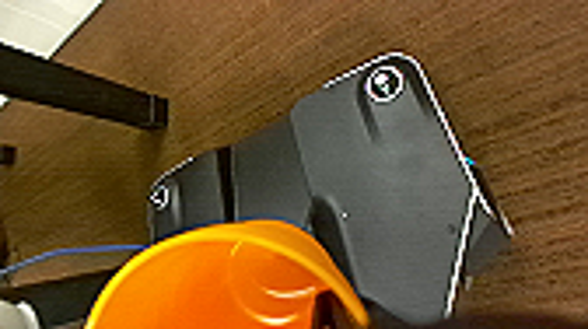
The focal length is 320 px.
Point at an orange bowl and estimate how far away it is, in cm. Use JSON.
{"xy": [218, 281], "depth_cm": 15.4}
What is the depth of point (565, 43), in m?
0.556
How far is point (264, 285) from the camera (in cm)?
15.6
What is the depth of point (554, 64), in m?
0.556
